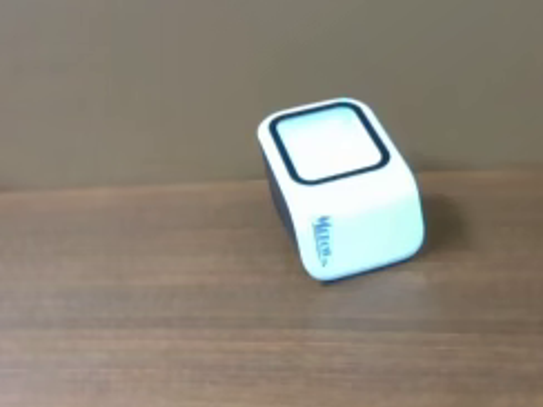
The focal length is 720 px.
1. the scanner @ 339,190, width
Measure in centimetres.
9.3cm
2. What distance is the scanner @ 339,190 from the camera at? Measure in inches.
19.1in
